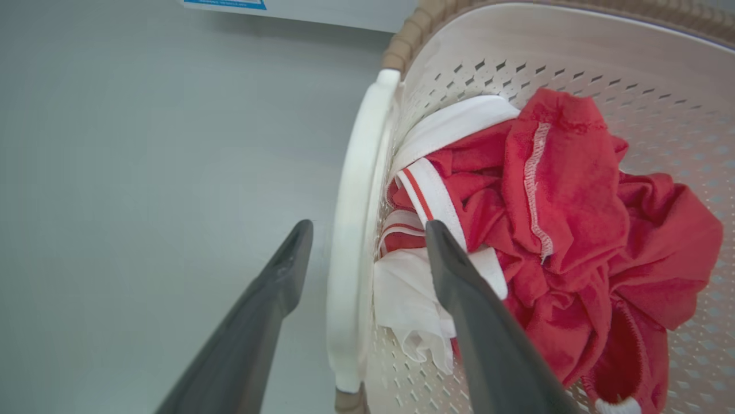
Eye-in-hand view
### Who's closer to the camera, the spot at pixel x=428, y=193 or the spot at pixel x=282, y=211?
The spot at pixel x=428, y=193.

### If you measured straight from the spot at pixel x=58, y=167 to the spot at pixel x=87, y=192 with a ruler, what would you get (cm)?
About 4.2 centimetres.

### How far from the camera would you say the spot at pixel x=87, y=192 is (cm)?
About 25.8 centimetres.

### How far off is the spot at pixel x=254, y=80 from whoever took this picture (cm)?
About 27.6 centimetres.

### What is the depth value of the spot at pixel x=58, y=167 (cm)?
About 25.8 centimetres.

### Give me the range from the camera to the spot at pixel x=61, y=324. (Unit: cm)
About 24.8 centimetres.

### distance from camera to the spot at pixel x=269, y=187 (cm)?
About 27.1 centimetres.

